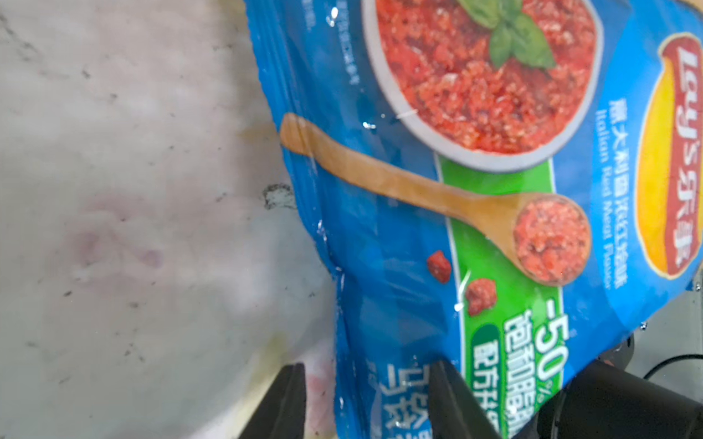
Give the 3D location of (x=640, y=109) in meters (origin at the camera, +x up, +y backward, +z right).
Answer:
(0.029, -0.097, 0.080)

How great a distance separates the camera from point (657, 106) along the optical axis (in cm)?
10.0

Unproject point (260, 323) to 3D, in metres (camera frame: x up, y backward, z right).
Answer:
(-0.029, -0.123, -0.028)

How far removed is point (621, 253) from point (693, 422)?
0.122 metres

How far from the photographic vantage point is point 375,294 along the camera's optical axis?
0.085 metres

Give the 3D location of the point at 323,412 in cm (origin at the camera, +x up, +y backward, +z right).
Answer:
(-6.3, -14.2, -0.9)

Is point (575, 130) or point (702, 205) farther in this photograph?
point (702, 205)

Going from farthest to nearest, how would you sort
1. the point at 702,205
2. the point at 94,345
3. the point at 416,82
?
the point at 702,205
the point at 94,345
the point at 416,82

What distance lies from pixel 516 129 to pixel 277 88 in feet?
0.181

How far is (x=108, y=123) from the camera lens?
0.297 feet

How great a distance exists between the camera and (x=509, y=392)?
0.321ft

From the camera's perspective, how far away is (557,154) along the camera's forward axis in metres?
0.087

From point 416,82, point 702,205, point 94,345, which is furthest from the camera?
point 702,205

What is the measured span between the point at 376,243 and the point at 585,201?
0.057 m

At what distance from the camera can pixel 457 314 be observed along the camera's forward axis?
0.288 ft

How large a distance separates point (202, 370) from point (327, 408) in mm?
49

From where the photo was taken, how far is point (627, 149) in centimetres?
9.7

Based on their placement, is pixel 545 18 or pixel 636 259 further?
pixel 636 259

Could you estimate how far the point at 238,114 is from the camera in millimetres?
107

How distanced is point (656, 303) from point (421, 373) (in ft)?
0.276

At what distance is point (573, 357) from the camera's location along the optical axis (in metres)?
0.104

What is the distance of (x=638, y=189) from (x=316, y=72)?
0.312 feet
